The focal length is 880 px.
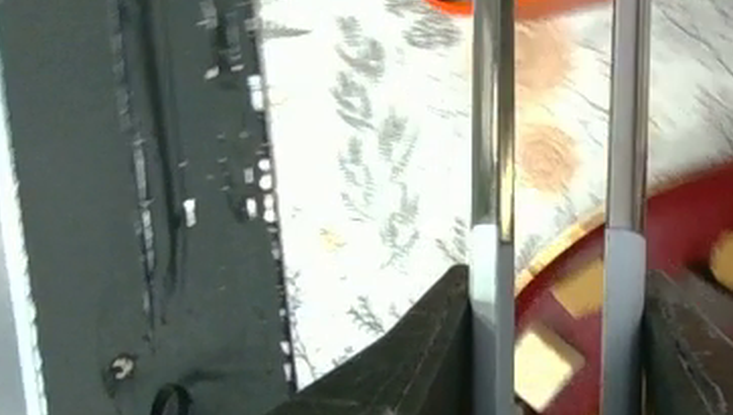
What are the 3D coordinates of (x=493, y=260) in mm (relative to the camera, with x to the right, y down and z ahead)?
(18, 7, 120)

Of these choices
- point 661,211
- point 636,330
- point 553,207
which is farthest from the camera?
point 553,207

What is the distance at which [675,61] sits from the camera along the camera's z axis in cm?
32.0

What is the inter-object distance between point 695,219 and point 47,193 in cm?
27.9

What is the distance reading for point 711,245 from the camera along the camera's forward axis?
1.033 feet

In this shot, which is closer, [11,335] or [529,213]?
[529,213]

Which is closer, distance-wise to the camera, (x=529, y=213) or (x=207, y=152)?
(x=529, y=213)

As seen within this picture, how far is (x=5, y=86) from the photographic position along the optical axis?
1.384ft

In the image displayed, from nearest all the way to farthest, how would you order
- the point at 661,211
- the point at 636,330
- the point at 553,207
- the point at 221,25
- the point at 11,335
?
the point at 636,330, the point at 661,211, the point at 553,207, the point at 221,25, the point at 11,335

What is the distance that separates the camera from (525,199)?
34.8 cm

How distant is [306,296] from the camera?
1.269ft

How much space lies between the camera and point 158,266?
0.407m

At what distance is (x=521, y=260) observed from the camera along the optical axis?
0.351m

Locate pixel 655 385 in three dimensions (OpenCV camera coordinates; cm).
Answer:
(3.6, 2.2, 10.5)

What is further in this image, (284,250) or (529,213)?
(284,250)

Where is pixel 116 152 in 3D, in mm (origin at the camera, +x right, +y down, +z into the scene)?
(-103, -24, 407)

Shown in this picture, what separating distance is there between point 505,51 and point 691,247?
0.218 metres

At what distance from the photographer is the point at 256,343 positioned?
1.299 feet

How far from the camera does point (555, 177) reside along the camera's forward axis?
1.124ft

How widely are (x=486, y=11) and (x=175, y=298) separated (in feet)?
0.982

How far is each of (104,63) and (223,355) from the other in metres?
0.135

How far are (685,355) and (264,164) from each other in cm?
30.1
